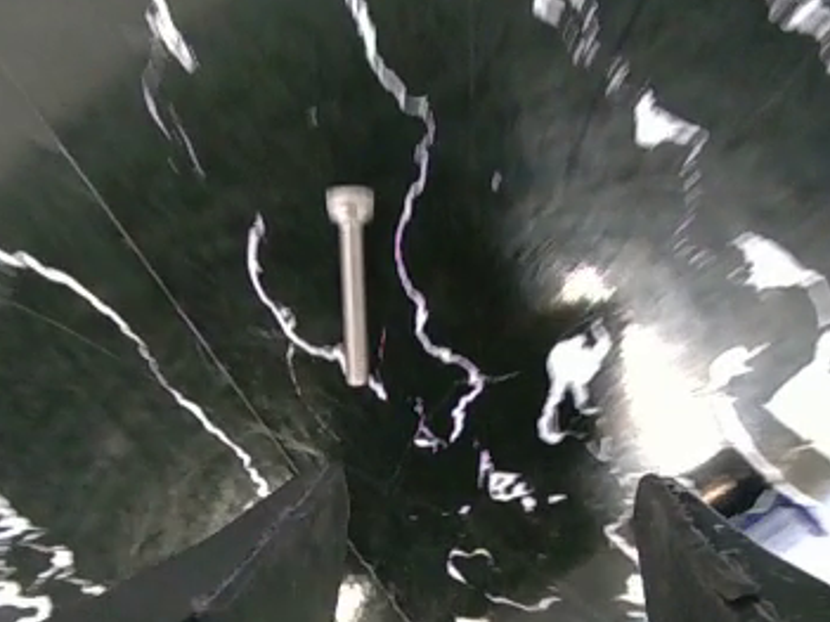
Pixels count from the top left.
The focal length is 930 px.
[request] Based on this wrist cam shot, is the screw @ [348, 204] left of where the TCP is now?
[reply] Yep
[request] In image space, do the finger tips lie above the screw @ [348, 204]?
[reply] Nope.
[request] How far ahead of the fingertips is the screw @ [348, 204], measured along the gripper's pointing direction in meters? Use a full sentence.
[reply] To be level with the screw @ [348, 204], the gripper must still advance 0.050 m.
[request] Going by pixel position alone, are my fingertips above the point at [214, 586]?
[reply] Yep.
